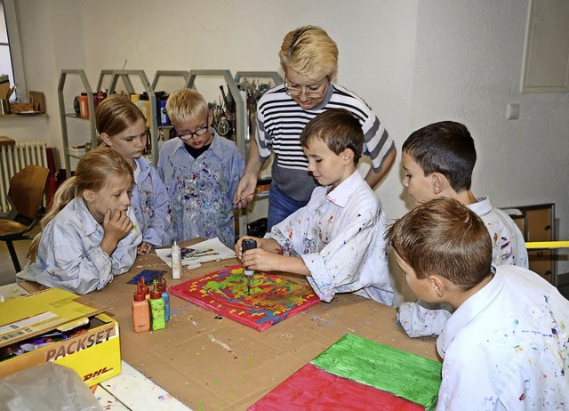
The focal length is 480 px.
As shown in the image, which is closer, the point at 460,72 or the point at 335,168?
the point at 335,168

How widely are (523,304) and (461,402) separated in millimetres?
261

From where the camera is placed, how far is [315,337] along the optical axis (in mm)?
1411

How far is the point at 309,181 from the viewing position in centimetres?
233

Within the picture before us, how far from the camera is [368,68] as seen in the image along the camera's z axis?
9.36 ft

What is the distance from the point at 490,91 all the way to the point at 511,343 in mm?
2454

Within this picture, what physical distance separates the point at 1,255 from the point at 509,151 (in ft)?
15.2

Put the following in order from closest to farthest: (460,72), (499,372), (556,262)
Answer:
1. (499,372)
2. (460,72)
3. (556,262)

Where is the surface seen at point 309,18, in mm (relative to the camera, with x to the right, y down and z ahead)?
(166, -1228, 3141)

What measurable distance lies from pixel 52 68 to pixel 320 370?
18.3ft

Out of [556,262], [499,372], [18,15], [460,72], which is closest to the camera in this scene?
[499,372]

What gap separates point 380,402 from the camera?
1.11 metres

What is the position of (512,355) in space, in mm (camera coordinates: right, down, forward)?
(488, 320, 1023)

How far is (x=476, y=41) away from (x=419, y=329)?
2161 millimetres

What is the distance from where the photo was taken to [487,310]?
3.48 ft

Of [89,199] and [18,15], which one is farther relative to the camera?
[18,15]

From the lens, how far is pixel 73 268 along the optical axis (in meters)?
1.72

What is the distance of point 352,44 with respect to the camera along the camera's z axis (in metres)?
2.91

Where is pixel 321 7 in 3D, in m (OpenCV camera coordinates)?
(0.24, -1.26, 3.05)

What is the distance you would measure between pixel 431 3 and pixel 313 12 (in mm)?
813

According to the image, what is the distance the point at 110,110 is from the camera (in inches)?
92.7

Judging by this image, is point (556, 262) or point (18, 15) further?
point (18, 15)

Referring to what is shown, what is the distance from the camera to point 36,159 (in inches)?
228
